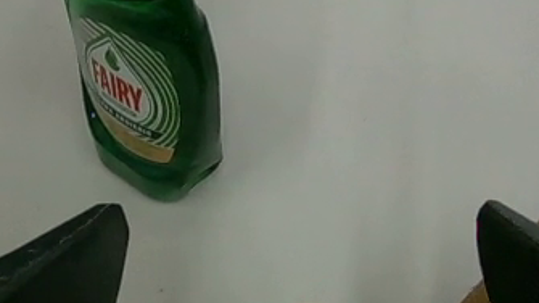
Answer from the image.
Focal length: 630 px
Input: Is the dark green bottle at pixel (137, 57) leftward or rightward of the gripper? Reply in plain English.
Output: left
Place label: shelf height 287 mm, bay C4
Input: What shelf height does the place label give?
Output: 287 mm
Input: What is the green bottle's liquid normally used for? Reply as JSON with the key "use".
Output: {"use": "washing dishes"}
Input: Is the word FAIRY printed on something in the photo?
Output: Yes, it is.
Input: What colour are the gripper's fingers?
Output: The gripper's fingers are black.
Input: Ignoring left-right and up-down, how far ahead of the fingers along the gripper's pointing direction is the dark green bottle at pixel (137, 57) (inches)? Reply in plain English.
Output: 5 inches from the fingertips.
